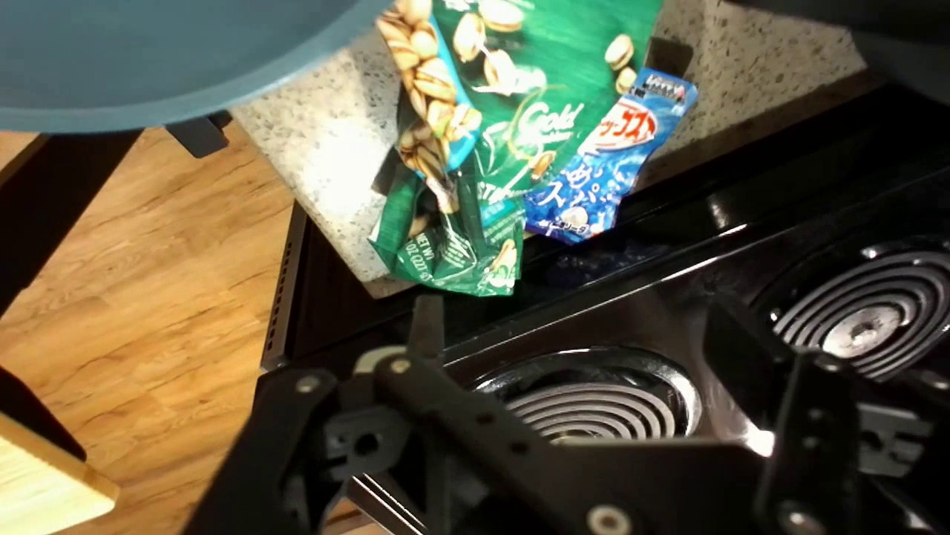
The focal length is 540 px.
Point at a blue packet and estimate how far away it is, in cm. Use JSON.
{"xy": [613, 160], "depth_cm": 31.8}
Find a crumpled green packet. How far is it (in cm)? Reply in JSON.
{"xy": [549, 82], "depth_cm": 26.4}
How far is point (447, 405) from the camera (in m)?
0.10
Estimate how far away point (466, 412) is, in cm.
9.4
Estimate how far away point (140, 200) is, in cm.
124.2
